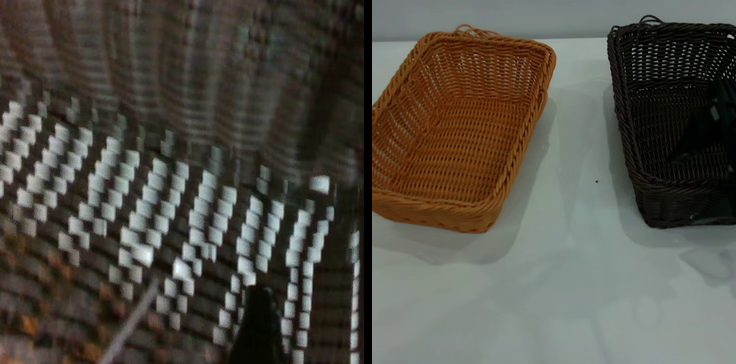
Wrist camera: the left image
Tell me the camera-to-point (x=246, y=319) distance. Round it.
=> Roughly 10 centimetres
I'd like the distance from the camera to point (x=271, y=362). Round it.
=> Roughly 9 centimetres
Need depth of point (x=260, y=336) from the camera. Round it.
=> Roughly 10 centimetres
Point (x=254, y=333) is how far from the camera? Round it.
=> Roughly 10 centimetres
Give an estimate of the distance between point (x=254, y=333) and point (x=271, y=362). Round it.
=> Roughly 1 centimetre
